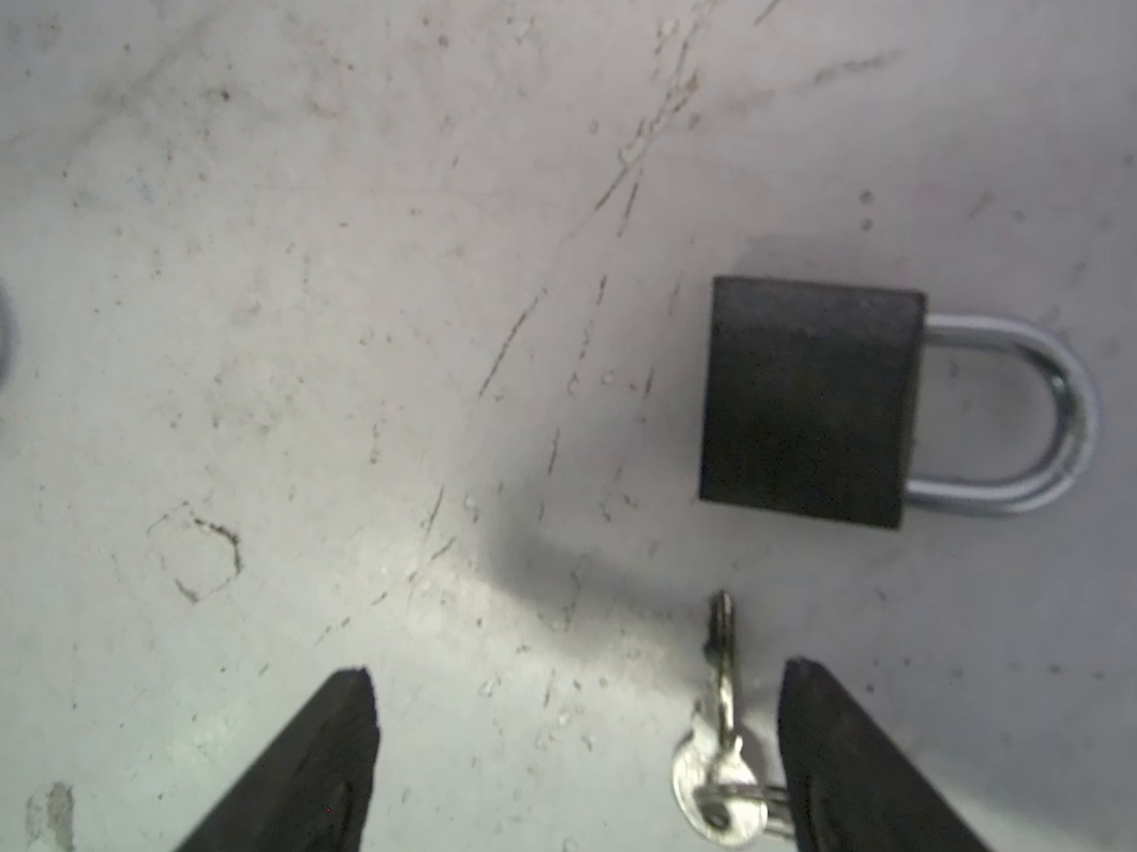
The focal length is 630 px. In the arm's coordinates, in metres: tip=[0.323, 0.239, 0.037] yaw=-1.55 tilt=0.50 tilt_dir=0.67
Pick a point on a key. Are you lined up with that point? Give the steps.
Key: pixel (723, 728)
Where the gripper would land: (597, 631)
Error right in the image ≈ 0.023 m
Error up in the image ≈ -0.012 m
Image right, in the arm's axes = (cos(yaw), sin(yaw)) = (cos(-1.55), sin(-1.55)) = (0.021, -1.000)
Image up, in the arm's axes = (-sin(yaw), cos(yaw)) = (1.000, 0.021)
Move = error right × image right + error up × image up = 0.023 × (0.021, -1.000) + (-0.012) × (1.000, 0.021) = (-0.012, -0.023) m
New position = tip + move = (0.323, 0.239) + (-0.012, -0.023) = (0.311, 0.216) m
Distance to move = √((-0.012)² + (-0.023)²) = 0.026 m
Lined up (within 0.02 m)? 0.026 ≥ 0.02, so no
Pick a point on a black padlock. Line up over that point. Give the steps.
Black padlock: pixel (812, 400)
Where the gripper would land: (597, 631)
Error right in the image ≈ 0.035 m
Error up in the image ≈ 0.043 m
Image right, in the arm's axes = (cos(yaw), sin(yaw)) = (cos(-1.55), sin(-1.55)) = (0.021, -1.000)
Image up, in the arm's axes = (-sin(yaw), cos(yaw)) = (1.000, 0.021)
Move = error right × image right + error up × image up = 0.035 × (0.021, -1.000) + 0.043 × (1.000, 0.021) = (0.044, -0.034) m
New position = tip + move = (0.323, 0.239) + (0.044, -0.034) = (0.367, 0.205) m
Distance to move = √(0.044² + (-0.034)²) = 0.056 m
Lined up before the move (within 0.02 m)? 0.056 ≥ 0.02, so no
